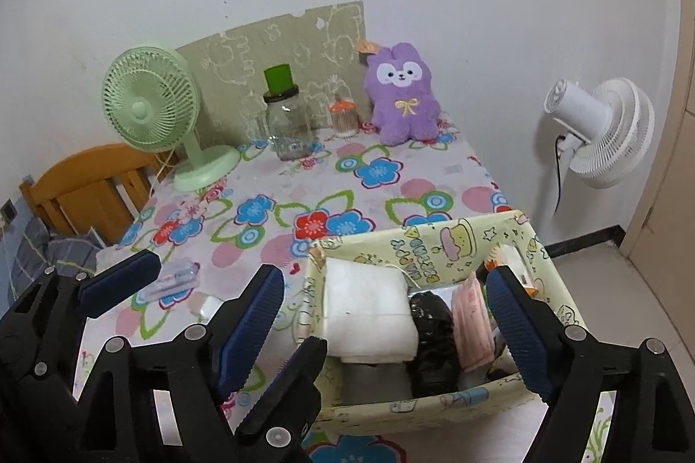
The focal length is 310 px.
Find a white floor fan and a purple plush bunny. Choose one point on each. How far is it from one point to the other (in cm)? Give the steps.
White floor fan: at (602, 131), depth: about 57.2 cm
Purple plush bunny: at (405, 96), depth: about 57.4 cm
Offset in the image plane: about 46.5 cm
Depth offset = 57.4 - 57.2 = 0.2 cm
Straight-line distance = sqrt(offset in the image plane^2 + depth offset^2) = sqrt(46.5^2 + 0.2^2) = 46.5 cm
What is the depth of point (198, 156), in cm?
59.3
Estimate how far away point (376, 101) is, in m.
0.60
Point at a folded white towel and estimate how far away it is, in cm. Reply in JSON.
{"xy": [367, 311], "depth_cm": 22.5}
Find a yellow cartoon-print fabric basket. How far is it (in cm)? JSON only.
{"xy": [467, 246], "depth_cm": 27.4}
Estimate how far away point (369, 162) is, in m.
0.56
